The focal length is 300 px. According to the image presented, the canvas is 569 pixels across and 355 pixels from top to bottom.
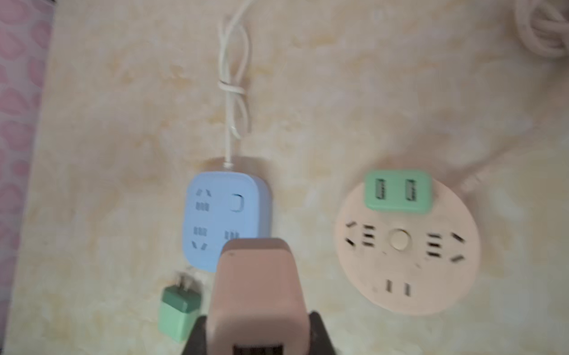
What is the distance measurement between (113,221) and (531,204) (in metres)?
0.476

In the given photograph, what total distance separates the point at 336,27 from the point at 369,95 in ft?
0.262

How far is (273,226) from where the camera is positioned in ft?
1.050

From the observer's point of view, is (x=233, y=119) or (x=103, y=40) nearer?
(x=233, y=119)

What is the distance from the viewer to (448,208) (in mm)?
232

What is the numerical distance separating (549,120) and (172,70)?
1.326ft

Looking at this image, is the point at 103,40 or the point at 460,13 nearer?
the point at 460,13

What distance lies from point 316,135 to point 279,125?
45 mm

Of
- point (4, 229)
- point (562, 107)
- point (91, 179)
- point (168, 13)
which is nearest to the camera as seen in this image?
point (562, 107)

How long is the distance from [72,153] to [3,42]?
31.6 cm

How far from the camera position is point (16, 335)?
1.678ft

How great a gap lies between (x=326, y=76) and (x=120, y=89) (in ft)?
1.115

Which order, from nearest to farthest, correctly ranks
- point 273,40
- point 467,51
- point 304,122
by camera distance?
1. point 467,51
2. point 304,122
3. point 273,40

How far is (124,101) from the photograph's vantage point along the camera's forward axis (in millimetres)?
450

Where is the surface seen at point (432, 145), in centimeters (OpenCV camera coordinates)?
(12.3, -2.6, 26.7)

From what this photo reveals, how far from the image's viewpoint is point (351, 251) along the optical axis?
257mm

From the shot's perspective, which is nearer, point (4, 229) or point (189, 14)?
point (189, 14)

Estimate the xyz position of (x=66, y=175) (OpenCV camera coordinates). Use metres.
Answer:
(-0.384, -0.004, 0.498)

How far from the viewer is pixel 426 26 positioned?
27.8 centimetres

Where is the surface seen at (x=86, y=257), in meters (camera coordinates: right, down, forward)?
(-0.309, 0.117, 0.449)

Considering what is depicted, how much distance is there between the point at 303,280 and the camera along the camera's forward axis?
11.89 inches

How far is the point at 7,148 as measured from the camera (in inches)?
22.84

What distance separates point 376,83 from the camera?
291 mm
